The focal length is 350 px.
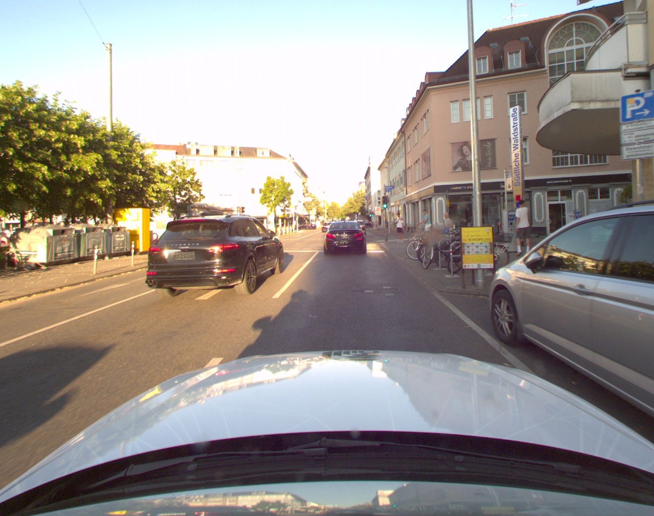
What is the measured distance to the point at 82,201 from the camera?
52.7 ft

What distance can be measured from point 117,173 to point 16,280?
312 inches

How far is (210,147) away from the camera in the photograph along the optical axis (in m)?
78.4

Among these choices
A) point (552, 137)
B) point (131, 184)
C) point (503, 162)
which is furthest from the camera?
point (503, 162)

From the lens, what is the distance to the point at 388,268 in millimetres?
10784

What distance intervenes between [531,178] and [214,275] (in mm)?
23107

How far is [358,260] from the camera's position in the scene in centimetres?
1297

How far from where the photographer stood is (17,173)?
13546 millimetres

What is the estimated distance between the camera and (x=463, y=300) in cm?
633

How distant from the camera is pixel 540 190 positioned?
22441 millimetres

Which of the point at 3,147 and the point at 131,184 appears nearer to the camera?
the point at 3,147

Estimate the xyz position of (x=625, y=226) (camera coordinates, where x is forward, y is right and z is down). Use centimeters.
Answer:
(250, 223, -23)

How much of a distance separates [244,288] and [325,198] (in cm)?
5666

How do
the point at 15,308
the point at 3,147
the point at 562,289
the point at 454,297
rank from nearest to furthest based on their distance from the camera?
the point at 562,289, the point at 454,297, the point at 15,308, the point at 3,147

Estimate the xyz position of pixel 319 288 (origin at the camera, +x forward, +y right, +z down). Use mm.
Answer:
(7960, -144, 650)

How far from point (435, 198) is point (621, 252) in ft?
78.6

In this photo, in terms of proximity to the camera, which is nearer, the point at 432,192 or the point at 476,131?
the point at 476,131

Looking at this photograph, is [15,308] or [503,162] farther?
[503,162]

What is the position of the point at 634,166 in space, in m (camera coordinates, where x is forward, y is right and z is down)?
(8.87, 8.32, -2.42)

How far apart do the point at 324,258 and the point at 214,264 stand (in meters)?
7.64

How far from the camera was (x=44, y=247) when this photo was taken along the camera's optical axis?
1373 cm

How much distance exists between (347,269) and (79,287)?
25.0 ft

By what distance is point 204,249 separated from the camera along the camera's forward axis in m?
6.52
